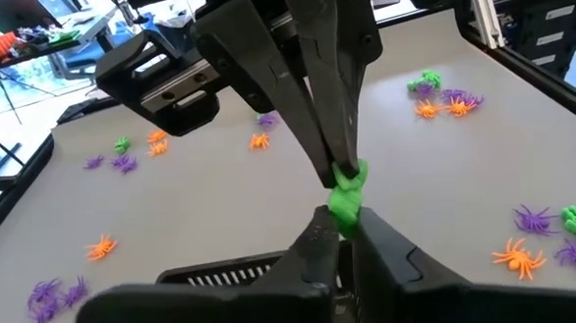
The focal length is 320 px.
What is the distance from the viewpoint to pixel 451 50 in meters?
0.495

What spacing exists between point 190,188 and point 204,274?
18.0cm

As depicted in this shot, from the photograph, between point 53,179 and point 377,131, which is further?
point 53,179

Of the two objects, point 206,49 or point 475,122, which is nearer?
point 206,49

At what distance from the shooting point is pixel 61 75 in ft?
9.075

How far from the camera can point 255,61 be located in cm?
13.0

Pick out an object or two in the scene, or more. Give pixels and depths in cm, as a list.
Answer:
- green trinket (346,197): 10.8 cm

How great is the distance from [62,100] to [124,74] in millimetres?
3456

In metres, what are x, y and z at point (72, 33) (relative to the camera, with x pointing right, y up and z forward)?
(-1.170, 0.693, 1.782)

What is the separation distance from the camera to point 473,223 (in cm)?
27.3

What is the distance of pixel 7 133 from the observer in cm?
280.4

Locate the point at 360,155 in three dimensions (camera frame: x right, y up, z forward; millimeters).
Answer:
(86, 7, 375)

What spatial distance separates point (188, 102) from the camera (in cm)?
17.4

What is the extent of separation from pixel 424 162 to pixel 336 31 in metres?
0.257

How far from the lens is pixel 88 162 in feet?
1.688

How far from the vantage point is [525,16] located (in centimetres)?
52.4

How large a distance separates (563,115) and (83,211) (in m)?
0.593

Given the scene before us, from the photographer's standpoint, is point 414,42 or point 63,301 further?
point 414,42
